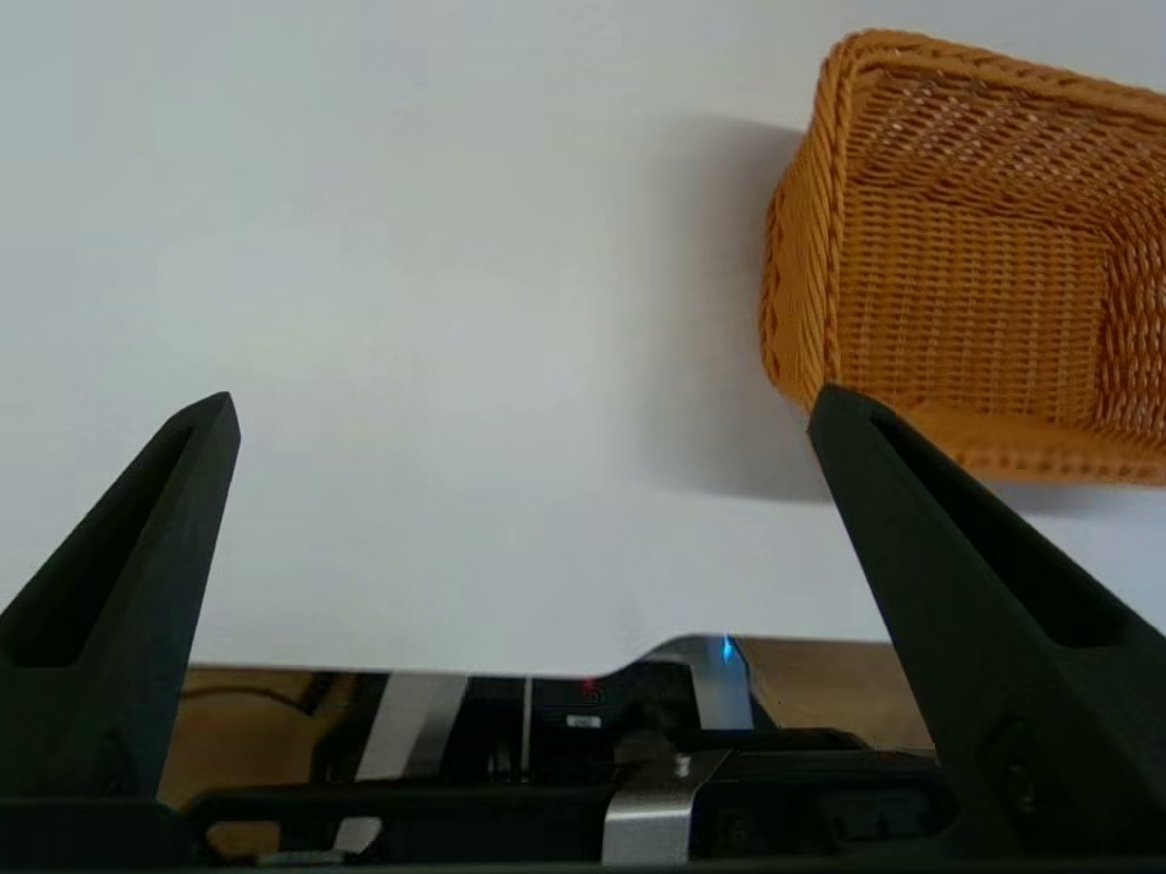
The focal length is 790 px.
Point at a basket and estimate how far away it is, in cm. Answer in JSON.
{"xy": [1006, 246], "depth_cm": 47.1}
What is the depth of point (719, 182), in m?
0.43
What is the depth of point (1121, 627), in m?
0.08
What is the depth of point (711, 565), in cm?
42.6
